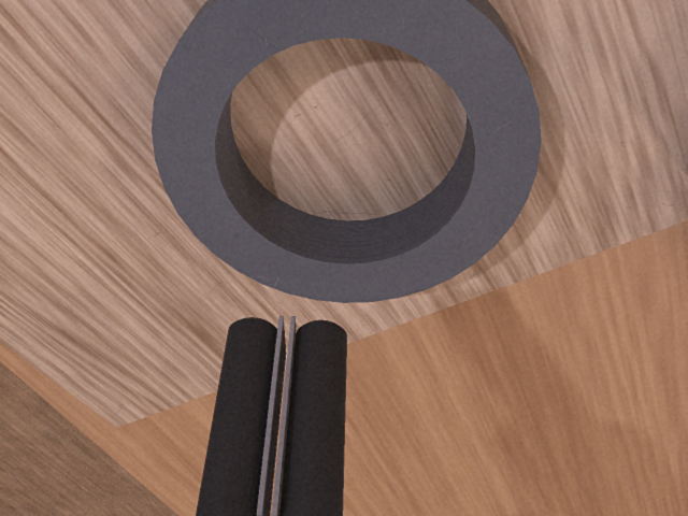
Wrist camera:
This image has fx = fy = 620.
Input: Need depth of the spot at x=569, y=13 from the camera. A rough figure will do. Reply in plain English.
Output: 7 in from the camera.
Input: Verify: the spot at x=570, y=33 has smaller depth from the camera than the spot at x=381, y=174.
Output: Yes
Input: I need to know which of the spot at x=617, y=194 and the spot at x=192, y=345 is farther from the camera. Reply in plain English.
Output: The spot at x=192, y=345 lies farther out.
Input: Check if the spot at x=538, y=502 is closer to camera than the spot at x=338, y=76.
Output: No
